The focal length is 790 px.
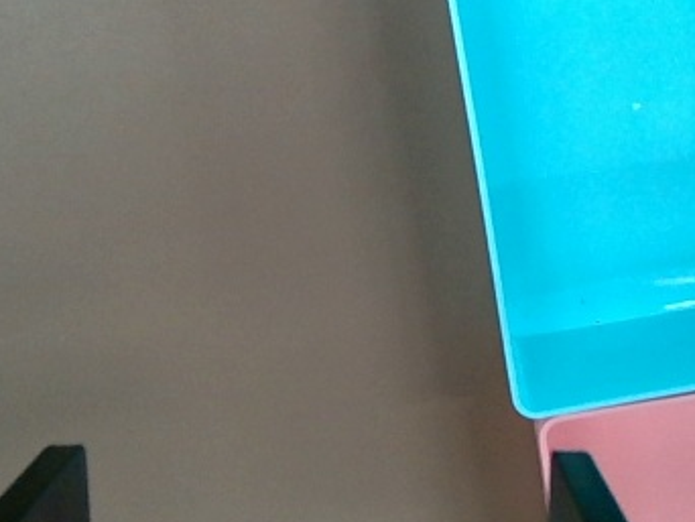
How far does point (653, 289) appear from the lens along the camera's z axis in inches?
21.97

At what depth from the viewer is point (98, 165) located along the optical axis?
1.802 feet

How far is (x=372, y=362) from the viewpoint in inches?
22.90

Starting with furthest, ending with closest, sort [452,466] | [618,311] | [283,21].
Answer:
[452,466] → [618,311] → [283,21]

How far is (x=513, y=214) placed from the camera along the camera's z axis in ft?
1.80

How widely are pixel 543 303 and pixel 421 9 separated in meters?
0.23

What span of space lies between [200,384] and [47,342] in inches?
4.52

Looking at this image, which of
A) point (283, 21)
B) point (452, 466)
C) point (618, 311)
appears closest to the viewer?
point (283, 21)

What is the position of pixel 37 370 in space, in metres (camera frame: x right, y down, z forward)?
(-0.227, 0.079, 0.595)

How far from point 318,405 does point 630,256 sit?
0.821ft

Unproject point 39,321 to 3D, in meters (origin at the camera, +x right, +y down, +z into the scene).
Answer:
(-0.222, 0.043, 0.584)

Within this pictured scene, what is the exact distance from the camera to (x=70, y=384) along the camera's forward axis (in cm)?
59.6

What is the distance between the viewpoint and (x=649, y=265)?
1.815 feet

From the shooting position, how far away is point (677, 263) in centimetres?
55.2

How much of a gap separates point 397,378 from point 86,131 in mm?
282

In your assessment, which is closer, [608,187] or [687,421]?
[608,187]

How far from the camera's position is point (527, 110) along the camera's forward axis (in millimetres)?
527

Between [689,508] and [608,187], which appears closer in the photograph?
[608,187]

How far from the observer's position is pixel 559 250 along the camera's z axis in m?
0.55

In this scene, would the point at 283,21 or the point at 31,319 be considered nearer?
the point at 283,21

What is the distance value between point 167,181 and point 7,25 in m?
0.15

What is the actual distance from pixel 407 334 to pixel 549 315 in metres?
0.10

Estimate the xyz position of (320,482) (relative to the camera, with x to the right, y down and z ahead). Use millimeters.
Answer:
(-20, 165, 610)
